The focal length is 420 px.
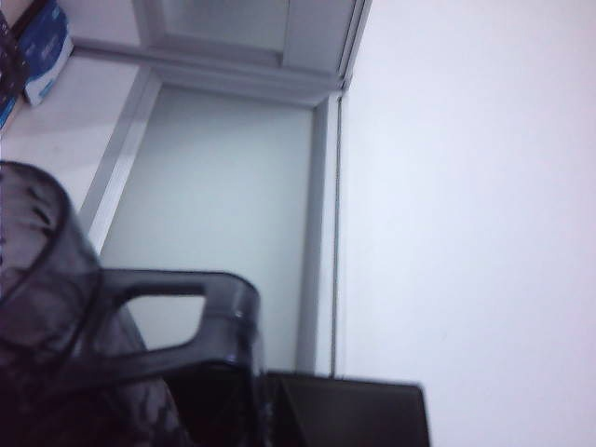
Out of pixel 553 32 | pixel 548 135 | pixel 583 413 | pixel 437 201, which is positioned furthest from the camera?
pixel 553 32

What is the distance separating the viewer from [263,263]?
0.527 metres

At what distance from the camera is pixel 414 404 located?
0.258 m

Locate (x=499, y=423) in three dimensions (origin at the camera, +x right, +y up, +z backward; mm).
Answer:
(218, -223, -472)

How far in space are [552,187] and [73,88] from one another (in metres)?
0.731

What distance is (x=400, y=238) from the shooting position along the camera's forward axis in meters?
0.577

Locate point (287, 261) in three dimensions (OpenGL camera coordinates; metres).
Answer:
(-0.020, -0.049, -0.534)

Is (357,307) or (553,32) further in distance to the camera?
(553,32)

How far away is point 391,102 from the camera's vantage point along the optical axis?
70.5 centimetres

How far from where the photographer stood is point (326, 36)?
613 mm

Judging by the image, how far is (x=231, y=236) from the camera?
540 mm

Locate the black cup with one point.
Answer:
(42, 306)

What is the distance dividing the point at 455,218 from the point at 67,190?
1.695 feet

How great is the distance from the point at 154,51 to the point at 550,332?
2.216 ft

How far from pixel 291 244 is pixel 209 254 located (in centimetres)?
10.4

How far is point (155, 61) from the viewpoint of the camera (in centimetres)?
64.3

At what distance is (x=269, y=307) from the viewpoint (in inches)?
19.73

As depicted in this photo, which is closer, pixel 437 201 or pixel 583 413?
pixel 583 413
